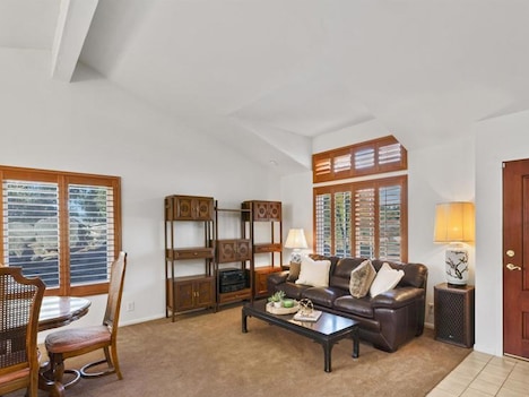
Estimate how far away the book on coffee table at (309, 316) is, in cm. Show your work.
Endpoints: (293, 316), (320, 316)
Actual size ≈ 30.0 cm
Apparent size = 320 − 293 = 27 px
Focal length ≈ 310 px
Depth = focal length × actual size ÷ apparent size = 310 × 30.0 ÷ 27 = 344.4 cm
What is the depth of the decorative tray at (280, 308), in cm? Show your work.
Endpoints: (265, 309), (299, 305)
Actual size ≈ 40.4 cm
Apparent size = √((299 − 265)² + (309 − 305)²) = 34 px
Depth = focal length × actual size ÷ apparent size = 310 × 40.4 ÷ 34 = 368.4 cm
